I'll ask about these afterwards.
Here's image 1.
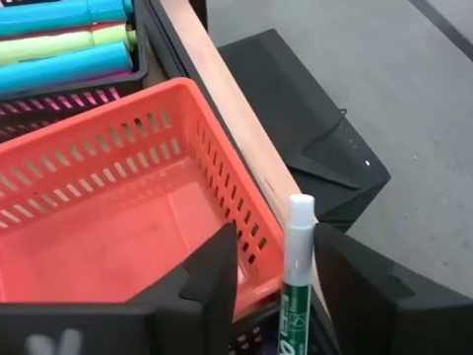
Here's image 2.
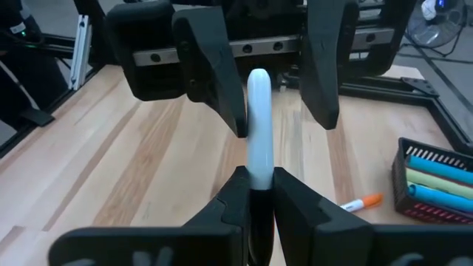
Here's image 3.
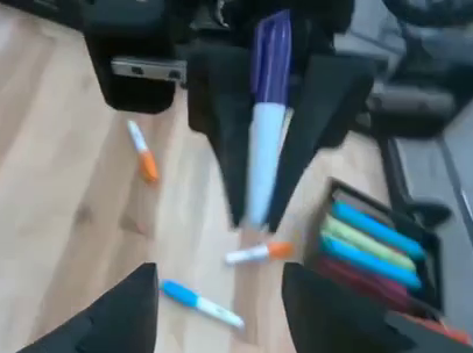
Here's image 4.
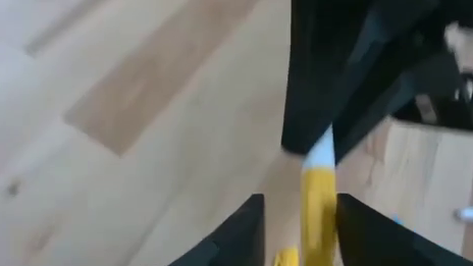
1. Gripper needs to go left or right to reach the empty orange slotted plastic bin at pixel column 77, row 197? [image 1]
Left
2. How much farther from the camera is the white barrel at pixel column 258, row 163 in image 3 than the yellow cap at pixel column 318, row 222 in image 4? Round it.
4 centimeters
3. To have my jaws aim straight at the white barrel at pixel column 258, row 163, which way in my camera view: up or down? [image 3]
Up
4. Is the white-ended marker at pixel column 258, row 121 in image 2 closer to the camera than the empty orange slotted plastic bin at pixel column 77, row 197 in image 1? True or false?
True
